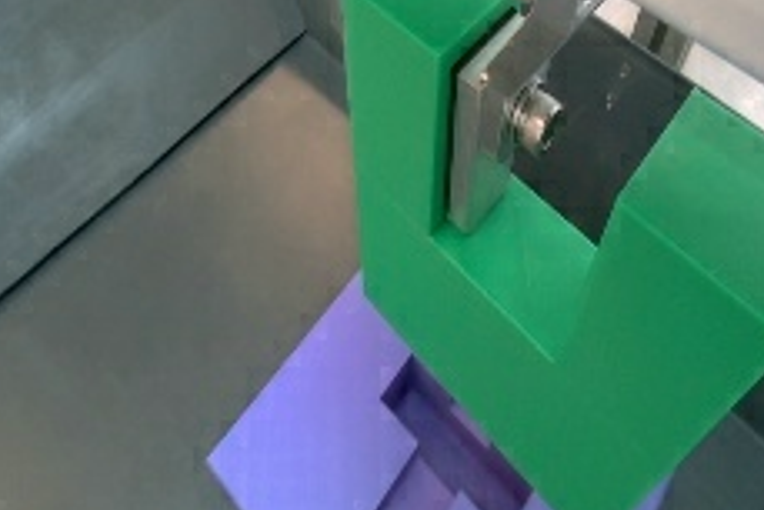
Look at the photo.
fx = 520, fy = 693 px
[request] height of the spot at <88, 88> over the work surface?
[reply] 5.4 cm.
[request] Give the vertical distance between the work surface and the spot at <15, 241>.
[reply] 2.1 cm.
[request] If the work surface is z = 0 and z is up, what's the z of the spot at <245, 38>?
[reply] 2.3 cm.
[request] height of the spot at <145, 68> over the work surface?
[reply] 4.5 cm.
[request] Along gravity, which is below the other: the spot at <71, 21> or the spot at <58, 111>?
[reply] The spot at <58, 111>.
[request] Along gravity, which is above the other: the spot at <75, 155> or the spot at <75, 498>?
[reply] The spot at <75, 155>.
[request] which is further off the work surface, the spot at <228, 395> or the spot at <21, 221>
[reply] The spot at <21, 221>.
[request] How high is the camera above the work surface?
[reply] 38.7 cm.
